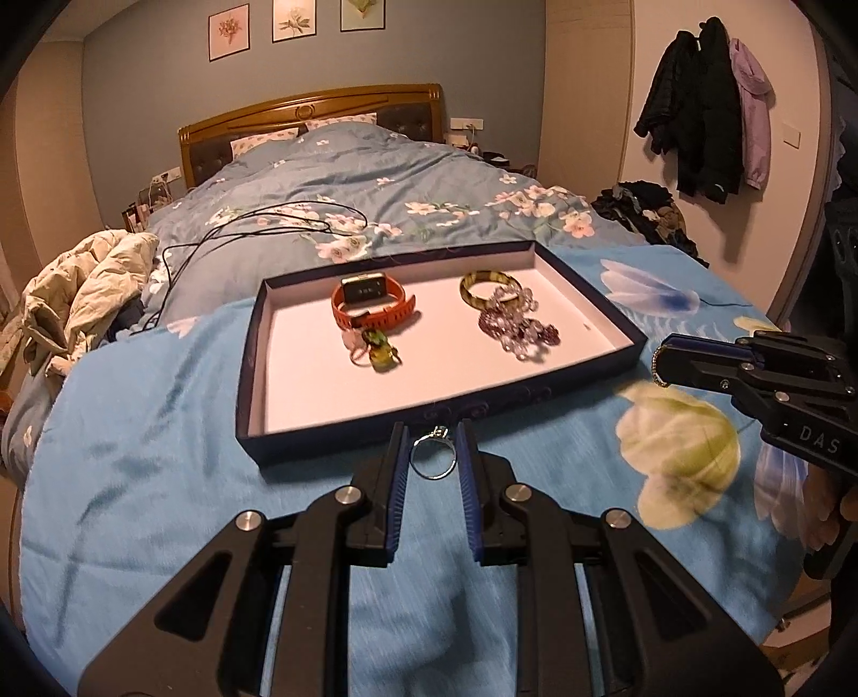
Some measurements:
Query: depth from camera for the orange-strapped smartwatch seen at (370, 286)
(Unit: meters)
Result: 0.300
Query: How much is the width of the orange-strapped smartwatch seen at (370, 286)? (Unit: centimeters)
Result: 7.6
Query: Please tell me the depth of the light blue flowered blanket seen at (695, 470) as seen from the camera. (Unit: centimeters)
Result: 16.4
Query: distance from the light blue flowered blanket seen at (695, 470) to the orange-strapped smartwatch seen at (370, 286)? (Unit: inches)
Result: 12.3
